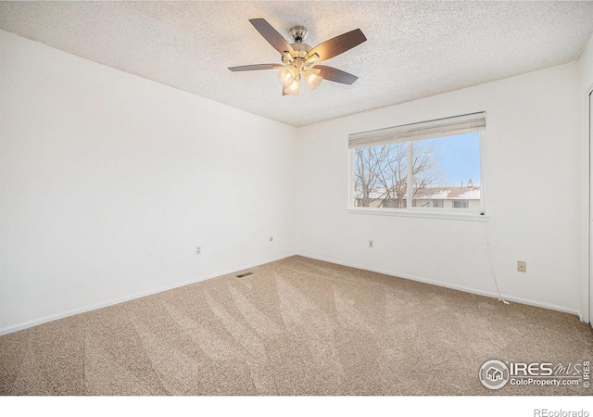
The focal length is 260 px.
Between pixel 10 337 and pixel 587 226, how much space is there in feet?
15.6

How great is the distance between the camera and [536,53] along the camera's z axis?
2215 millimetres

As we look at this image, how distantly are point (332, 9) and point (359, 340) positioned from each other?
2.34m

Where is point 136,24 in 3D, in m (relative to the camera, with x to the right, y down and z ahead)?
(-1.17, -1.35, 1.89)

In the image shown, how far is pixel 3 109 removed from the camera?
2004 millimetres

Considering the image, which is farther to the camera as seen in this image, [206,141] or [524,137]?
[206,141]

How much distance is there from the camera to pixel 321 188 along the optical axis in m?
4.38

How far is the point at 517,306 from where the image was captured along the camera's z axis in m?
2.56

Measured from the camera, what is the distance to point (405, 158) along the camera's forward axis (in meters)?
3.57

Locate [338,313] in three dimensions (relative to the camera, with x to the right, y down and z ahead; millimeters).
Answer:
(392, 979, 2402)

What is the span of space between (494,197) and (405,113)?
4.83 feet

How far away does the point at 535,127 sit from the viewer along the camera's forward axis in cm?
254

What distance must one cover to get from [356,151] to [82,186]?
11.2ft

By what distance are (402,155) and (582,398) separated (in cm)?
285

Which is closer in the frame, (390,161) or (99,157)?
(99,157)

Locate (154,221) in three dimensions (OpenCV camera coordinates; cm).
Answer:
(-159, 15, 289)

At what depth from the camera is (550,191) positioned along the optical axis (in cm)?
248

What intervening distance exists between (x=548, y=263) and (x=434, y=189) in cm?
131

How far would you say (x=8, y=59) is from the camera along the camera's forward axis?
2.03 m

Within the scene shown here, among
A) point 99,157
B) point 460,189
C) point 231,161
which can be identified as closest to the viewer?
point 99,157

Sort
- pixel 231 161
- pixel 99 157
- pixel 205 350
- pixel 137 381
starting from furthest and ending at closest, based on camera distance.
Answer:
pixel 231 161 > pixel 99 157 > pixel 205 350 > pixel 137 381

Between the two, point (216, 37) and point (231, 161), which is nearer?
point (216, 37)

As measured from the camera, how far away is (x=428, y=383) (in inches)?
58.5
